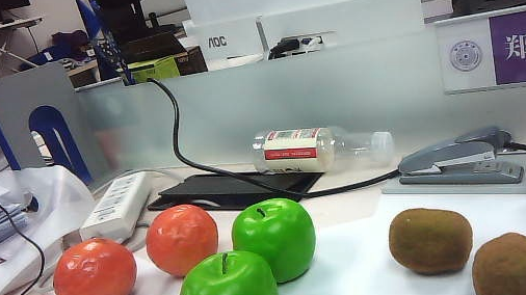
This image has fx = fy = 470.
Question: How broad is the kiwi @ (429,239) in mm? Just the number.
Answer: 67

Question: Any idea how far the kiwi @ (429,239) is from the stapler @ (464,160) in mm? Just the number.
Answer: 169

